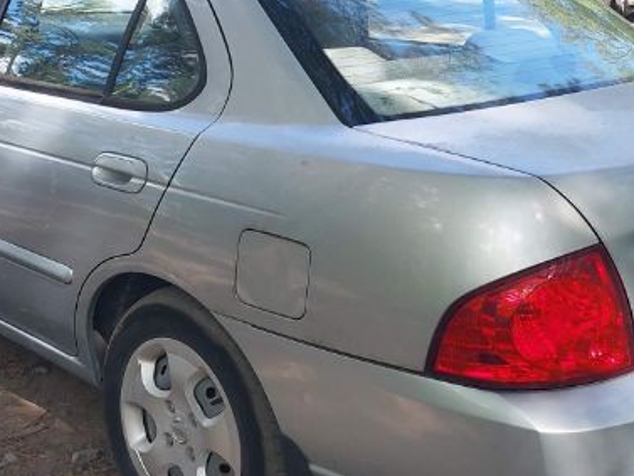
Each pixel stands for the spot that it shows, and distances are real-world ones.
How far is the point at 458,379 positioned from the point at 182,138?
0.94m

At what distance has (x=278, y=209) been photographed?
2.38 meters

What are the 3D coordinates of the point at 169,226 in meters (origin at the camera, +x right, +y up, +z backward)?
(-0.36, 0.03, -2.62)

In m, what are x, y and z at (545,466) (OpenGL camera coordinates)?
(0.44, -0.44, -2.09)

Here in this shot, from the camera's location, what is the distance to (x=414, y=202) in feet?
7.16

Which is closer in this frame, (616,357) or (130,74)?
(616,357)

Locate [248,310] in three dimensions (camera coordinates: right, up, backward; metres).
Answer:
(-0.15, -0.16, -2.45)

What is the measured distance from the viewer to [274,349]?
7.91 feet

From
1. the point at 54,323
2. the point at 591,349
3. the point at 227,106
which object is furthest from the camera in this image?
the point at 54,323

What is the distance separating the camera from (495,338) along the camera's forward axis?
2.11 metres

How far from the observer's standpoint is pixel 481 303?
2.11m

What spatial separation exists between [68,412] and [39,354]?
42cm

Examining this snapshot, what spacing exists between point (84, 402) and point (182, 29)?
151 cm

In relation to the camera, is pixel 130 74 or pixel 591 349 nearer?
pixel 591 349

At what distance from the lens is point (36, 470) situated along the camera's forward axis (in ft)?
10.9

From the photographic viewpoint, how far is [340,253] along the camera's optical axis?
226 cm

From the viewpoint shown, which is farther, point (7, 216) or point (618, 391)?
point (7, 216)

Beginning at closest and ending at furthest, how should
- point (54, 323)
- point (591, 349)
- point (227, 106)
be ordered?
point (591, 349) → point (227, 106) → point (54, 323)

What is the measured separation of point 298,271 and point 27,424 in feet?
5.36

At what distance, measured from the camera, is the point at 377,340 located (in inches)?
87.5

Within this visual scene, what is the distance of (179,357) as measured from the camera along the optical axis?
108 inches

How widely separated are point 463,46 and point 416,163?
0.72 m

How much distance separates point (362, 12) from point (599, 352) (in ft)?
3.64
